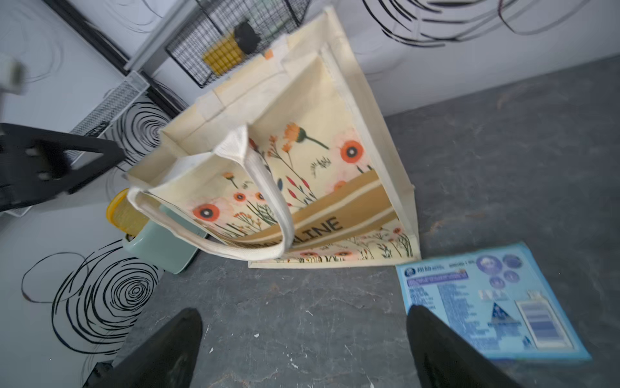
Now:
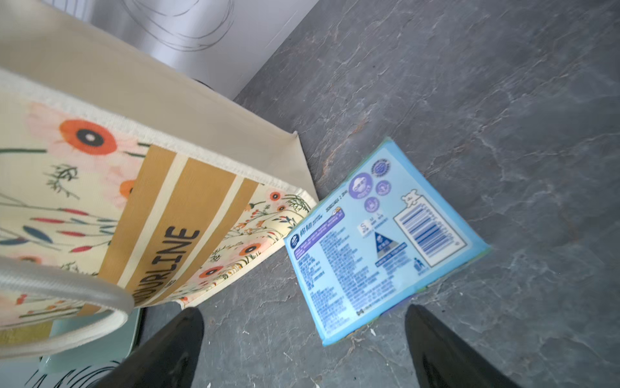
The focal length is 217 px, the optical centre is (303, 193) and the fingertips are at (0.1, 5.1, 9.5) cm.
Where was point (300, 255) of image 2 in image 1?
[413, 285]
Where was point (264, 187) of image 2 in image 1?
[397, 222]
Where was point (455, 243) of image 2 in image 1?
[564, 343]
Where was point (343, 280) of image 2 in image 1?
[453, 321]
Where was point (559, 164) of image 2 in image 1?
out of view
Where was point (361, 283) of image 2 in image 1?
[470, 330]
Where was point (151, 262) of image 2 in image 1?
[303, 231]
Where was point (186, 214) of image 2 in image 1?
[347, 214]
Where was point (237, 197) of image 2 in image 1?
[379, 219]
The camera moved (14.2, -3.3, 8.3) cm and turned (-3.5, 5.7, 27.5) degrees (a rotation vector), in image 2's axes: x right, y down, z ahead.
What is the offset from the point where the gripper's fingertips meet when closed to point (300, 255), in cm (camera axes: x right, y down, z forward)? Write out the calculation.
In image 1: (413, 285)
Lens distortion: small
Corrected for the turn = (413, 285) rotated by (3.5, -5.7, -27.5) degrees = (411, 214)
Disparity in x = 411 − 300 = 111 px
Pixels from centre = 411 − 303 = 108 px
Depth = (focal length × move right − pixels from centre × move ahead) ÷ disparity = (217 × 14.2 − 108 × 8.3) ÷ 111 = (3081.4 − 896.4) ÷ 111 = 2185 ÷ 111 = 19.7 cm
Right of the camera ≈ -0.3 cm
Down from the camera ≈ 5.2 cm
Offset = (right, down, depth) − fingertips = (-0.3, 5.2, 19.7) − (0.1, 5.1, 9.5) = (-0.4, 0.1, 10.2) cm
If I closed now, would that point be between the fingertips? no
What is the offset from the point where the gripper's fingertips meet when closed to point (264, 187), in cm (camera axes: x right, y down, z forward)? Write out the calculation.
In image 1: (397, 222)
Lens distortion: small
Corrected for the turn = (397, 222) rotated by (3.5, -5.7, -27.5) degrees = (373, 168)
Disparity in x = 373 − 264 = 109 px
Pixels from centre = 373 − 303 = 70 px
Depth = (focal length × move right − pixels from centre × move ahead) ÷ disparity = (217 × 14.2 − 70 × 8.3) ÷ 109 = (3081.4 − 581) ÷ 109 = 2500.4 ÷ 109 = 22.9 cm
Right of the camera = (x − centre x) × depth ÷ focal length = (264 − 303) × 22.9 ÷ 217 = -4.1 cm
Down from the camera = (y − centre y) × depth ÷ focal length = (187 − 193) × 22.9 ÷ 217 = -0.6 cm
Offset = (right, down, depth) − fingertips = (-4.1, -0.6, 22.9) − (0.1, 5.1, 9.5) = (-4.2, -5.7, 13.4) cm
If I closed now, would that point be between the fingertips? no
